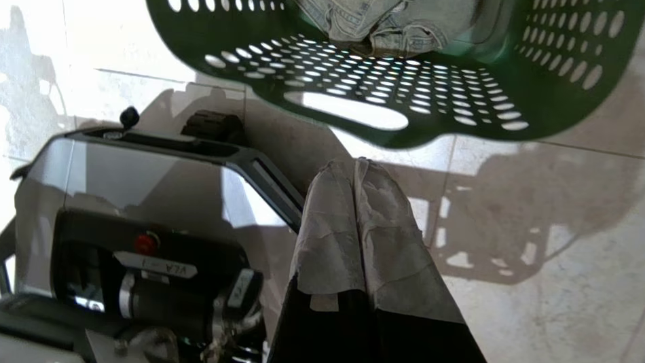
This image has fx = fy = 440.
- Length of the straight line joining point (x=185, y=78) and point (x=498, y=265)?
[1] 121 cm
[2] 59 cm
- 2
- Is the distance from the camera to point (x=639, y=11) greater than the distance to point (x=498, y=265)?
[1] Yes
[2] No
- 2
- Find the depth of point (x=193, y=45).
[1] 86 cm
[2] 42 cm
- 2
- the camera and point (x=185, y=78) more than 30 cm apart?
[1] No
[2] Yes
- 2
